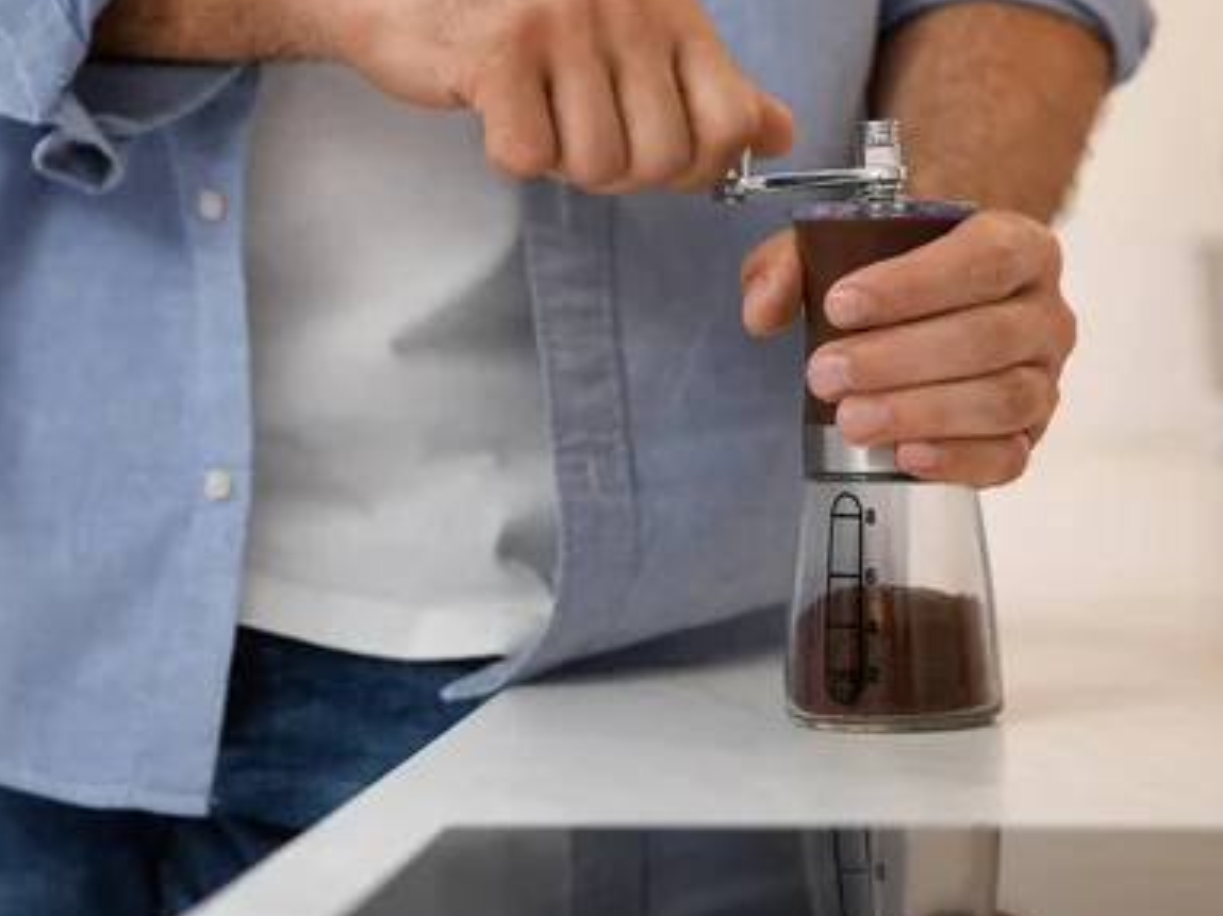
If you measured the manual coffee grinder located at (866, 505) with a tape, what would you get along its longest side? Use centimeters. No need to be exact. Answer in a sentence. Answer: The longest visible dimension of the manual coffee grinder located at (866, 505) is 18 cm.
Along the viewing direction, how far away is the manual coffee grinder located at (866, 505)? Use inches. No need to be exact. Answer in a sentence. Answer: The manual coffee grinder located at (866, 505) appears at a camera distance of 46 in.
